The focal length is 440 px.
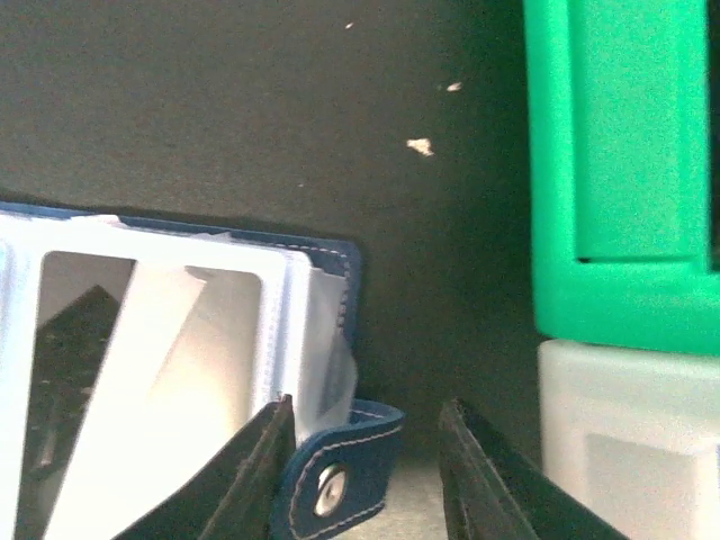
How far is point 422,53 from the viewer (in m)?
0.115

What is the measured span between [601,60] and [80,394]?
13.0cm

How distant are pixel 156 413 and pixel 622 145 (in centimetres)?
11.2

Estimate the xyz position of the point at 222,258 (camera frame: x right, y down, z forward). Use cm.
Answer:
(-3.2, -0.3, 10.5)

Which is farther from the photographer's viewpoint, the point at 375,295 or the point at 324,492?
the point at 375,295

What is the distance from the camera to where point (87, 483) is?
4.08 inches

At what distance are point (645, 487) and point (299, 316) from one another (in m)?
0.075

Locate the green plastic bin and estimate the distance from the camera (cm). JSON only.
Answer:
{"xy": [619, 169], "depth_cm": 7.6}

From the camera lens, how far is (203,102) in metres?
0.114

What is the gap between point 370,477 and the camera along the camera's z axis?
0.319 ft

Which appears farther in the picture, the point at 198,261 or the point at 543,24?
the point at 198,261

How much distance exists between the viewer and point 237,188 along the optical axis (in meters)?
0.114

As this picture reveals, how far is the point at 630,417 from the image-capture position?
75mm

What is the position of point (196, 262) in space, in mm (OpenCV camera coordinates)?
(-38, -2, 104)

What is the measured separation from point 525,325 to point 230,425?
0.259 feet

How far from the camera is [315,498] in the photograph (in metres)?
0.084

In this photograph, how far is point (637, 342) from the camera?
0.246 ft
